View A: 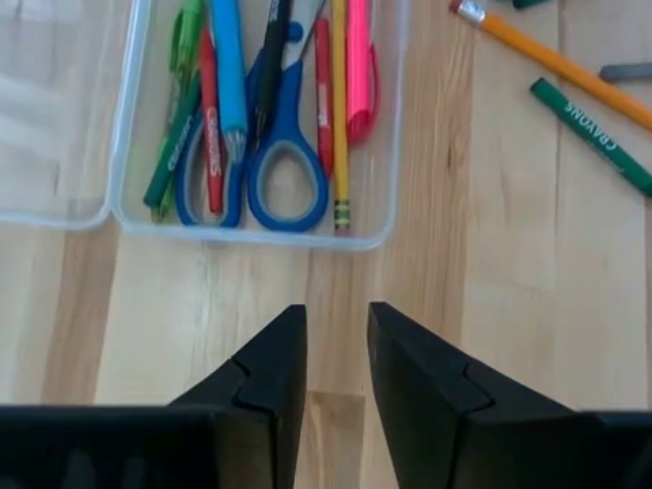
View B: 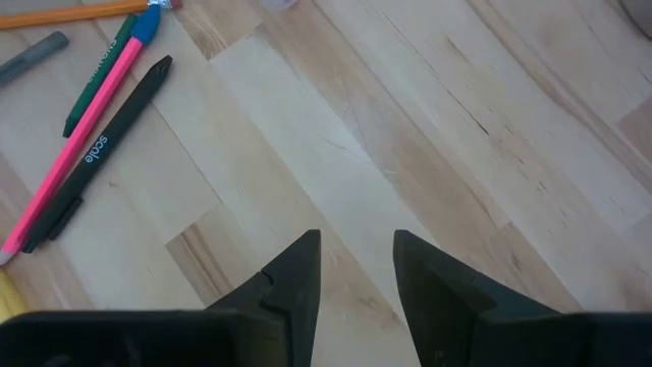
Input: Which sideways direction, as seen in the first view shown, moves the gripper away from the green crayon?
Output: Left.
